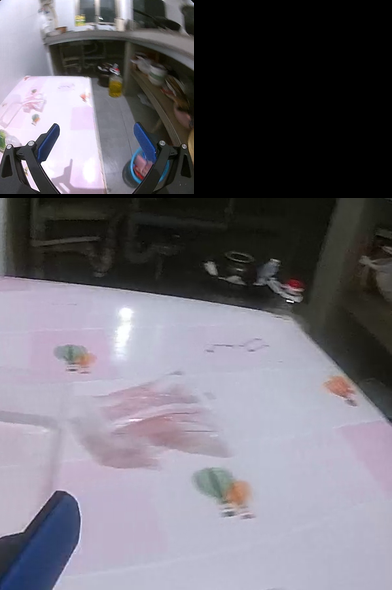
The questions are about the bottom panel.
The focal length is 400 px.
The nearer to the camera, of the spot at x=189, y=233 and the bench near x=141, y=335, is the bench near x=141, y=335.
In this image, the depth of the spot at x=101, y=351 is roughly 17 inches.
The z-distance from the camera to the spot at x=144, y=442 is 13 inches.
